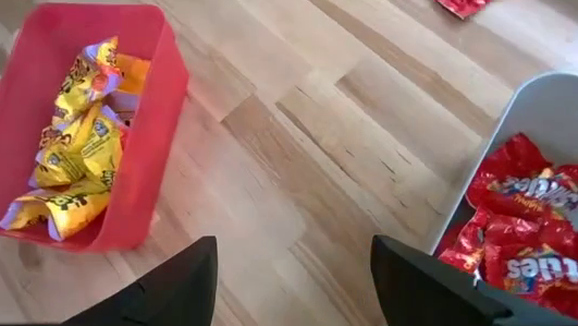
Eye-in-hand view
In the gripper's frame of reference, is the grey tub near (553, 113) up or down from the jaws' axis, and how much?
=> It's 2.6 cm up.
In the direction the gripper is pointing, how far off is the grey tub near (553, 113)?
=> 10.9 cm in the pointing direction.
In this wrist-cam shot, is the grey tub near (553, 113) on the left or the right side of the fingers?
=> Right, judging by the image.
